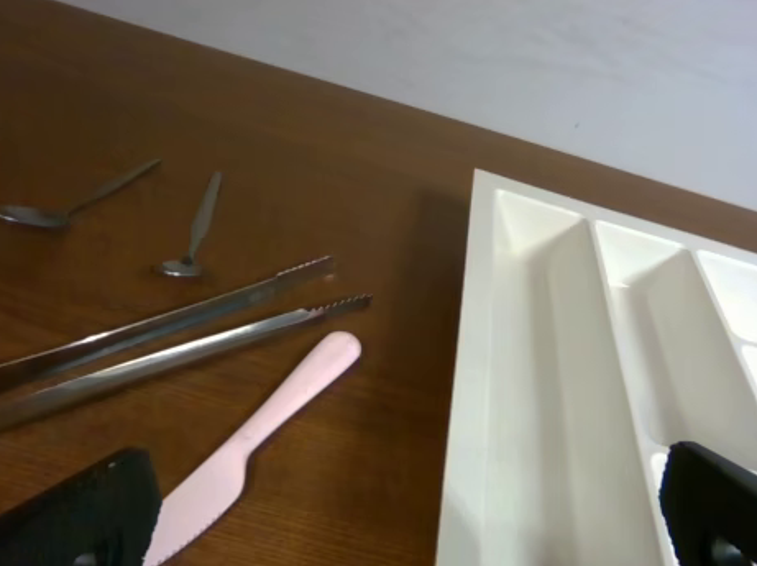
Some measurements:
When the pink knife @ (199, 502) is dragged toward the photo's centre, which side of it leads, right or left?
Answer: right
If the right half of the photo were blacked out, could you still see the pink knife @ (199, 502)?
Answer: yes
